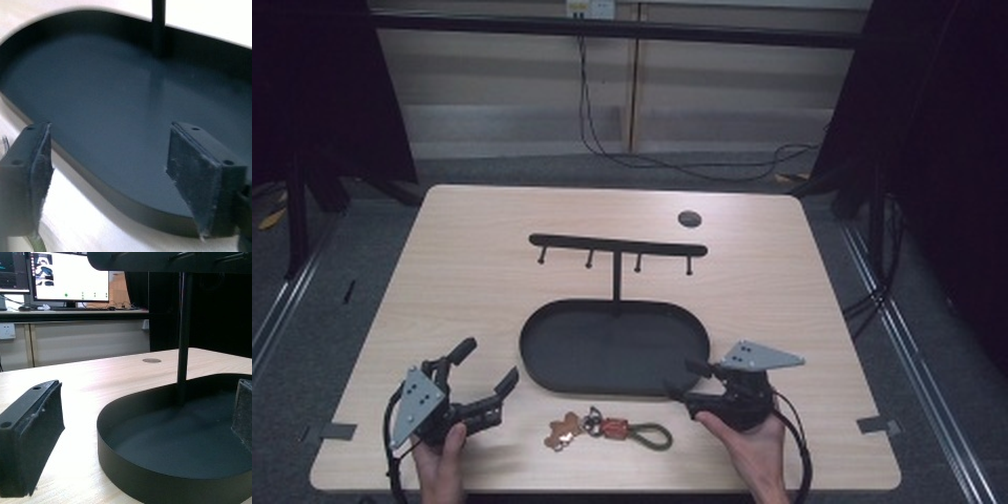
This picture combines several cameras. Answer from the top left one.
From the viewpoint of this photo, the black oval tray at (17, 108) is 19.4 cm away.
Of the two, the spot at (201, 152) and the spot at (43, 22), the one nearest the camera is the spot at (201, 152).
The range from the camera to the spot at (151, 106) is 21.7 cm.
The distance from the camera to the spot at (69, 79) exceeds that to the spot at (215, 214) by 17.9 cm.
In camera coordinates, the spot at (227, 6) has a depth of 32.4 cm.
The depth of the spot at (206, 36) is 22.3 cm.
